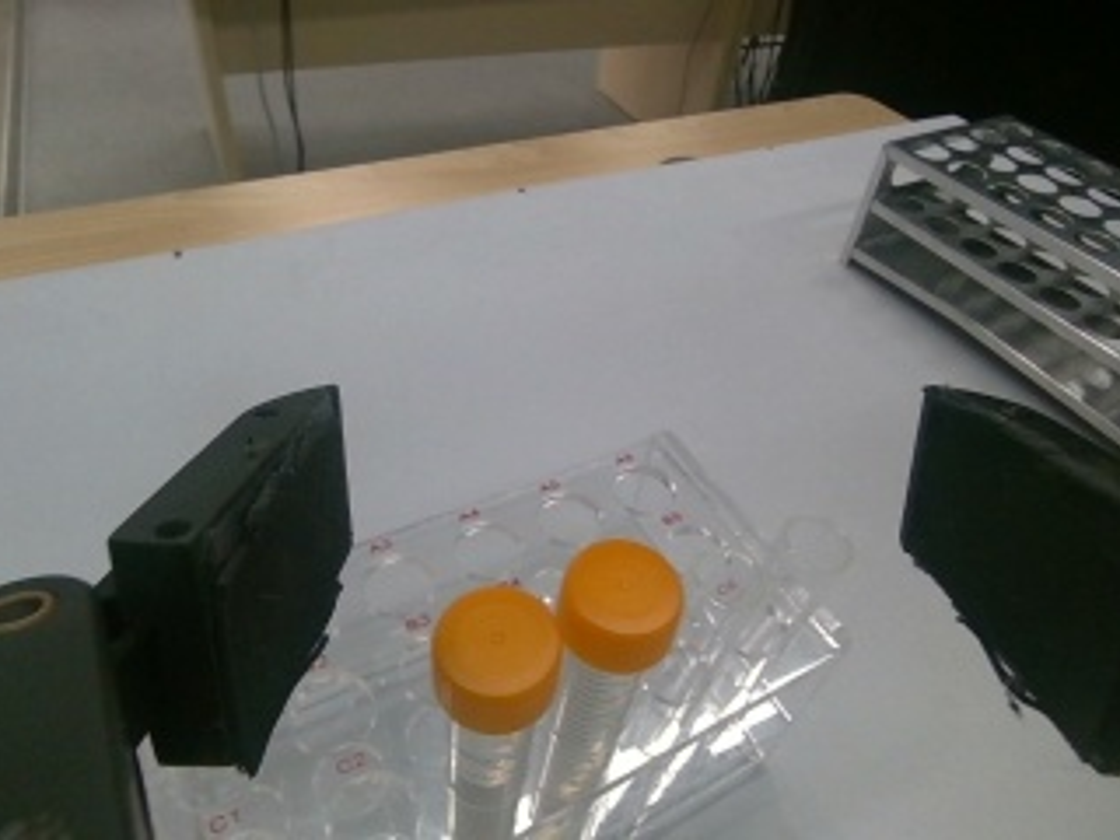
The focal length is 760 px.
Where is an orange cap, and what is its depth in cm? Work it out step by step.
Pixel: (495, 642)
Opposite edges: (495, 586), (495, 733)
Size in pixels = 733 - 586 = 147 px
Real size ≈ 2.2 cm
Distance from the camera = focal length × real size / size in pixels = 760 × 2.2 / 147 = 11.4 cm
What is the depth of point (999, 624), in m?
0.08
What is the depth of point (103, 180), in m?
1.73
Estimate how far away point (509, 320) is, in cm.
37.5
